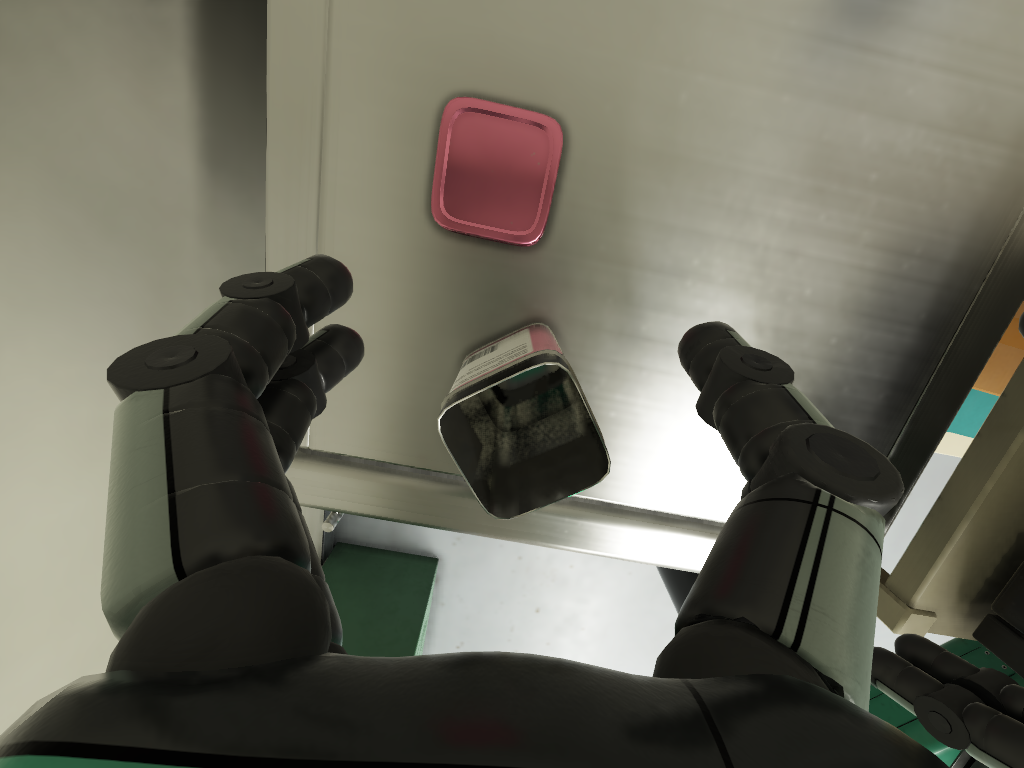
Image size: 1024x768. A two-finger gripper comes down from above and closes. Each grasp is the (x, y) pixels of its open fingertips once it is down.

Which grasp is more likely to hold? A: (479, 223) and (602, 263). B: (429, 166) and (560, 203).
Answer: B

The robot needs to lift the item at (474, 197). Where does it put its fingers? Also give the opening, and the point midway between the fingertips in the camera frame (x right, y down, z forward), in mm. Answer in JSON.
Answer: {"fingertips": [[428, 163], [562, 192]], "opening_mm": 90, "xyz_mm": [-10, -136, 261]}

